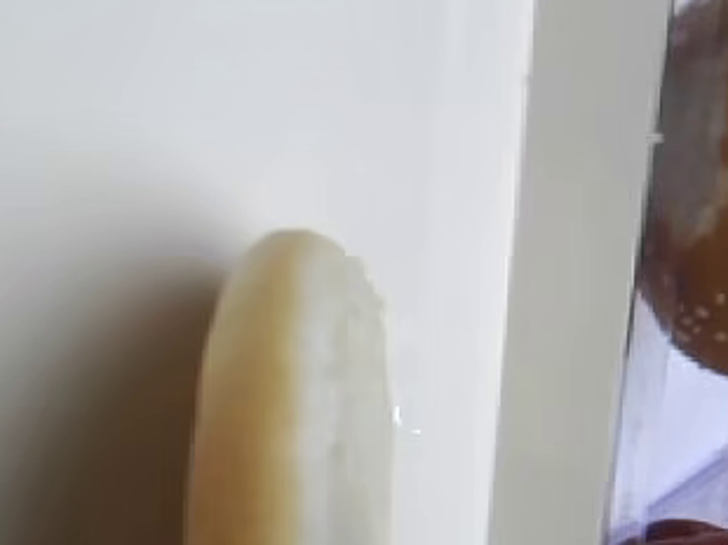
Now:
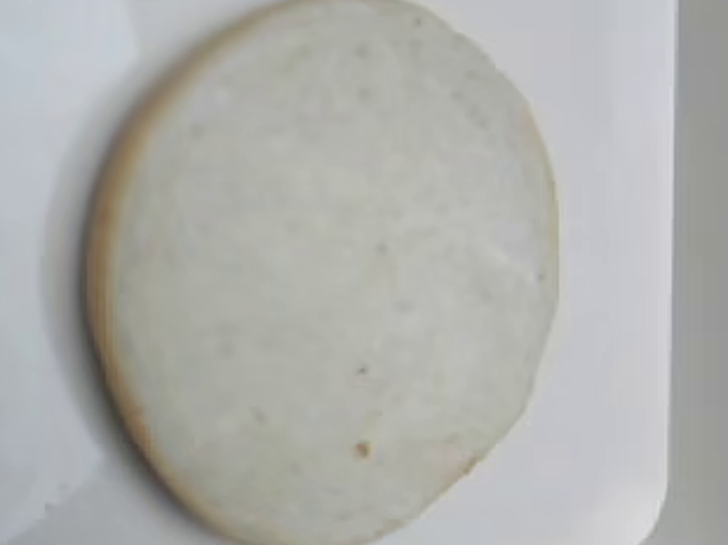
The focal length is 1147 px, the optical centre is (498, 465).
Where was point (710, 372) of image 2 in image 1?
out of view
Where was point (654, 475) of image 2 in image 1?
out of view
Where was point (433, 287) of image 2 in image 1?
out of view
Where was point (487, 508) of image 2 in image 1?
out of view
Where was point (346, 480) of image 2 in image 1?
out of view
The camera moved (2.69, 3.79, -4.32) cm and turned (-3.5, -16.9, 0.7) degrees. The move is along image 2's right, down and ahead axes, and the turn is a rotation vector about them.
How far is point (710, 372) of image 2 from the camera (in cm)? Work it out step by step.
Match in image 1: out of view, so can't triangulate
Depth ≈ 28.5 cm
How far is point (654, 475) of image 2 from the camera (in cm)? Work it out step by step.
Match in image 1: out of view, so can't triangulate
Depth ≈ 29.8 cm
